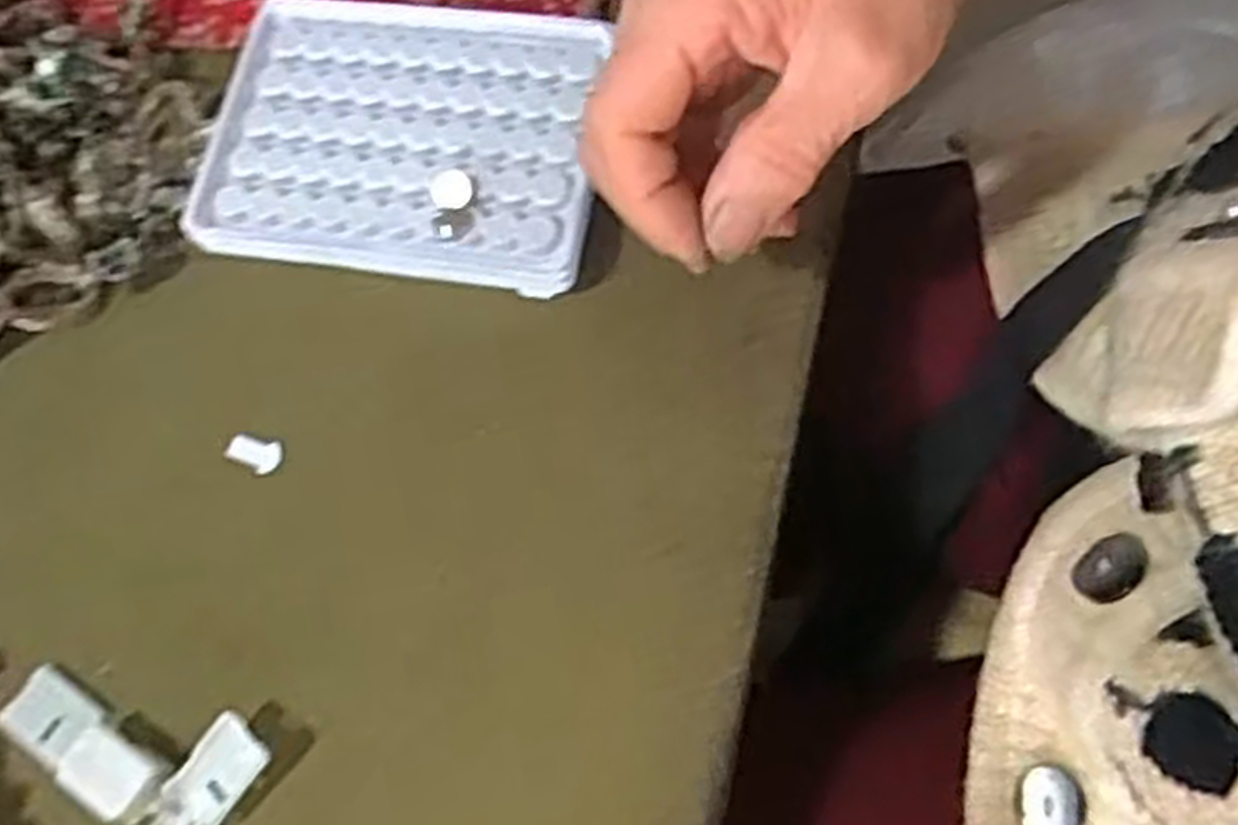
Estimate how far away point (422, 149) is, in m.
0.39
